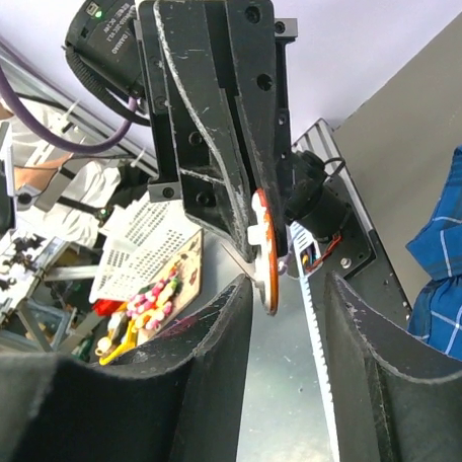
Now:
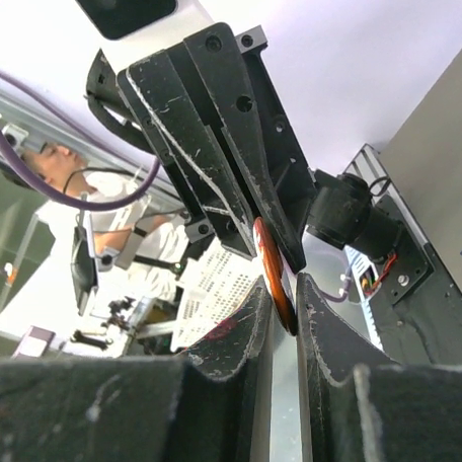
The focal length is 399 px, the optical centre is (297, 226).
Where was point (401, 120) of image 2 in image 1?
[359, 100]
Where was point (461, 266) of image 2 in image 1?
[403, 258]
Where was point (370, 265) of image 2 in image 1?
[312, 243]
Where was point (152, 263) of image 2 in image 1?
[74, 206]
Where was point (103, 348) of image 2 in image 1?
[4, 287]
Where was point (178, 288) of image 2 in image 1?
[100, 234]
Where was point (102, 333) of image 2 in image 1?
[4, 272]
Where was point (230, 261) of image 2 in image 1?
[166, 218]
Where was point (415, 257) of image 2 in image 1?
[360, 242]
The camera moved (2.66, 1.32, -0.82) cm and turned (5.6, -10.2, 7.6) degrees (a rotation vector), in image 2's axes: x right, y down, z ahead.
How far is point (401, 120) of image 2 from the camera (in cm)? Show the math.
Same point in image 1: (359, 100)
Lens distortion: small
Corrected for the turn = (359, 100) rotated by (-5.6, 10.2, -7.6) degrees = (416, 126)
Parallax in x = 416 - 401 = 15 px
Pixels from centre = 416 - 297 = 119 px
Depth = (focal length * move right - pixels from centre * move ahead) / parallax = (399 * 2.66 - 119 * (-0.82)) / 15 = (1061.34 - (-97.58)) / 15 = 1158.92 / 15 = 77.3 cm
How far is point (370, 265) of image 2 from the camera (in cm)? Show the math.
Same point in image 1: (312, 243)
Lens distortion: small
Corrected for the turn = (312, 243) rotated by (-5.6, 10.2, -7.6) degrees = (390, 276)
Parallax in x = 390 - 370 = 20 px
Pixels from centre = 390 - 297 = 93 px
Depth = (focal length * move right - pixels from centre * move ahead) / parallax = (399 * 2.66 - 93 * (-0.82)) / 20 = (1061.34 - (-76.26)) / 20 = 1137.6 / 20 = 56.9 cm
